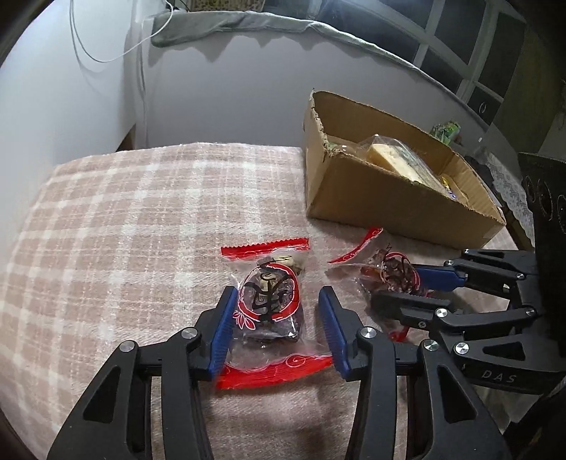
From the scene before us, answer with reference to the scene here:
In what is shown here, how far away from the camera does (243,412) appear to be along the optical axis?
3.30 inches

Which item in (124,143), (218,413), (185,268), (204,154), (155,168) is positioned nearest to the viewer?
(218,413)

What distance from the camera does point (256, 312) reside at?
3.93 inches

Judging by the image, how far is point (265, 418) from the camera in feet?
0.274

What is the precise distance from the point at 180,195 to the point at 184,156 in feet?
0.181

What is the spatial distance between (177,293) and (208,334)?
2.03 inches

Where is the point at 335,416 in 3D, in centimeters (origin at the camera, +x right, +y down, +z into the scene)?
(3.2, 10.1, 8.8)

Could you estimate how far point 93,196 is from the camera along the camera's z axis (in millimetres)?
145

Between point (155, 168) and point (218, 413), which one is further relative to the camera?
point (155, 168)

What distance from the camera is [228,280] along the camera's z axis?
0.429ft

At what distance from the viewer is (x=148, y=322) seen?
0.102 m

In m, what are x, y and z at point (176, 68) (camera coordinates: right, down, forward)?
(-0.270, -0.439, 0.399)

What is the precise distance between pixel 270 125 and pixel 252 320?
0.638m

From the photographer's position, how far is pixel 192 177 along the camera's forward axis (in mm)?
181

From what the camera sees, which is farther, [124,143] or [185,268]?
[124,143]

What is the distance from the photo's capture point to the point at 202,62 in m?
0.408

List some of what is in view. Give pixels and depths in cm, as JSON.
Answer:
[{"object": "plaid cloth", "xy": [142, 230], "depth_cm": 13.8}]

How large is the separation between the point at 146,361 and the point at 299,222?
0.141 metres
